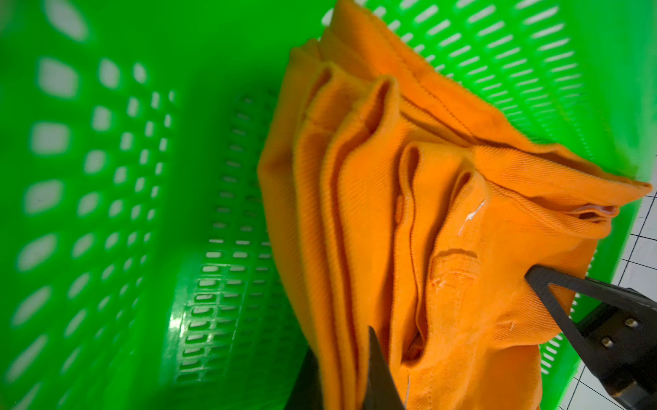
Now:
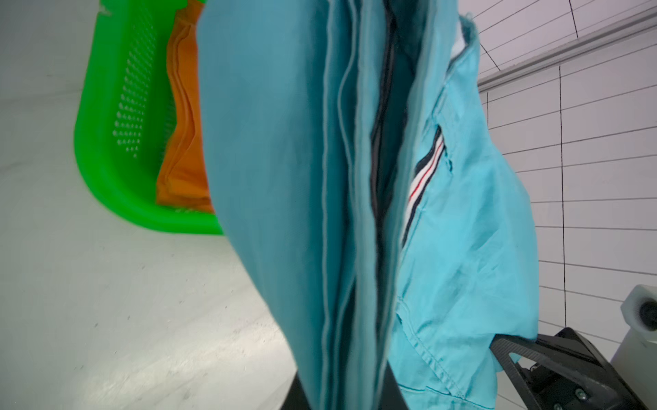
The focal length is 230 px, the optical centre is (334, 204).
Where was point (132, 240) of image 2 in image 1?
out of view
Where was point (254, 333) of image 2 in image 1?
out of view
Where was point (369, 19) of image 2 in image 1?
moved
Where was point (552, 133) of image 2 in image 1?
out of view
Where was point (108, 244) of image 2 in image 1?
out of view
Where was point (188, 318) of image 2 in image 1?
out of view
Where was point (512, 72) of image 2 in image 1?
out of view
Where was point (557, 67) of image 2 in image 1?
out of view
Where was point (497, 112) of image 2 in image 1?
out of view
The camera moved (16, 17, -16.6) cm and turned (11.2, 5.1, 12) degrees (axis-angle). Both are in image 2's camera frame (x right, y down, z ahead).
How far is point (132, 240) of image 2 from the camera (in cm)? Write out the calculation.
Match in image 1: out of view, so can't triangulate
Depth ≈ 25.6 cm
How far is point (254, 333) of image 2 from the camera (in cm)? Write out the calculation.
Match in image 1: out of view, so can't triangulate
Depth ≈ 34.0 cm
